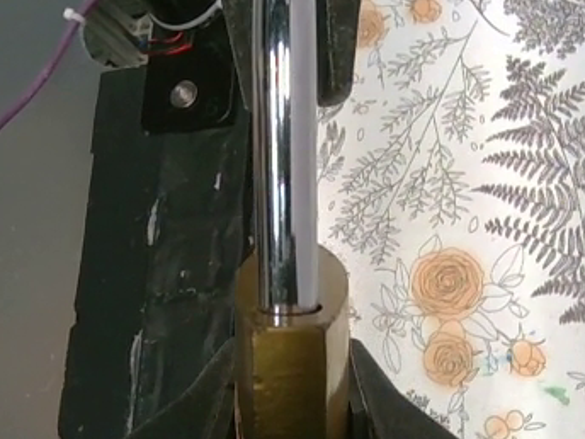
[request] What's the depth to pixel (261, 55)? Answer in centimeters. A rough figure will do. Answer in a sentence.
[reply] Looking through the camera, pixel (261, 55) is about 9 centimeters away.
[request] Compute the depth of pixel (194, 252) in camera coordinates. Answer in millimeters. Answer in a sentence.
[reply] Relative to the camera, pixel (194, 252) sits at a depth of 427 millimeters.
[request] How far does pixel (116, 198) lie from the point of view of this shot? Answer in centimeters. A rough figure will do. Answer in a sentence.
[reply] Measured from the camera, pixel (116, 198) is 46 centimeters away.
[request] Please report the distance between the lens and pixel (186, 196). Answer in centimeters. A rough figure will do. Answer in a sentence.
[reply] Along the camera's viewing axis, pixel (186, 196) is 44 centimeters out.
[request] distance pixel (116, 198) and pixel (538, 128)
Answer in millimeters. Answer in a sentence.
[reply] The Euclidean distance from pixel (116, 198) to pixel (538, 128) measures 275 millimeters.
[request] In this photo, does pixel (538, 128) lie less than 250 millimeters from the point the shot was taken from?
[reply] no
